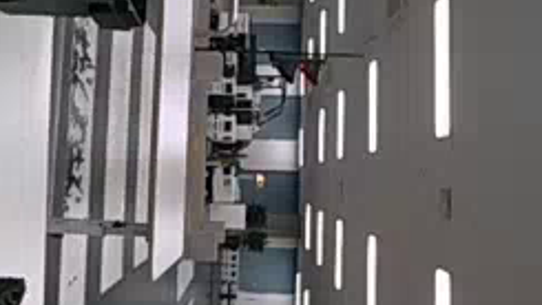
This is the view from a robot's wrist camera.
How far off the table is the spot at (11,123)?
It's 0 mm up.
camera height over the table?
The camera is at 263 mm.
